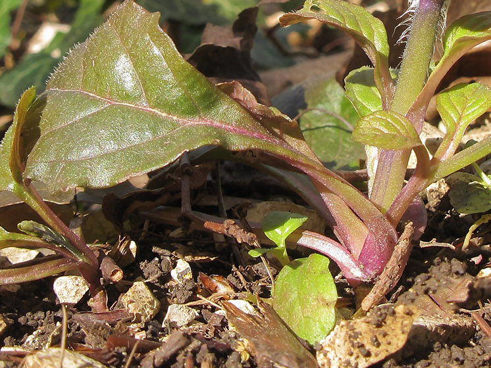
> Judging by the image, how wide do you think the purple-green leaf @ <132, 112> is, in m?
Edge to edge, the purple-green leaf @ <132, 112> spans 0.030 meters.
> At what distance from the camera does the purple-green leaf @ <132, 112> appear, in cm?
In camera coordinates, the purple-green leaf @ <132, 112> has a depth of 17.5 centimeters.
